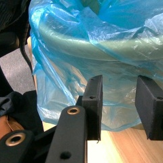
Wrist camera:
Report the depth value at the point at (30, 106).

Roughly 15.1 inches

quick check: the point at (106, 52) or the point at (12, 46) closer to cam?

The point at (106, 52)

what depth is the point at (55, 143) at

Roughly 2.1 inches

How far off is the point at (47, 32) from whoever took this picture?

Roughly 3.8 inches

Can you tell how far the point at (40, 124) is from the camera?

Roughly 13.4 inches

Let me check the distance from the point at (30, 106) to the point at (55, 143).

Roughly 13.8 inches

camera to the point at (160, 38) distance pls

Roughly 3.5 inches

